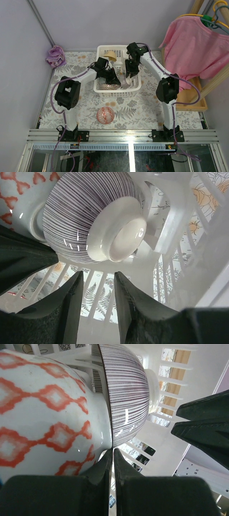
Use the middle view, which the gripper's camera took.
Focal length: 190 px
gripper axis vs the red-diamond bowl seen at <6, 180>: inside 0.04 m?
no
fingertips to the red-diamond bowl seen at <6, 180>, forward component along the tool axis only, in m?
about 0.067 m
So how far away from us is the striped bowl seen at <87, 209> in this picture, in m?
about 0.157 m
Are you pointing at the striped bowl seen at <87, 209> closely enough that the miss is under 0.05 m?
yes
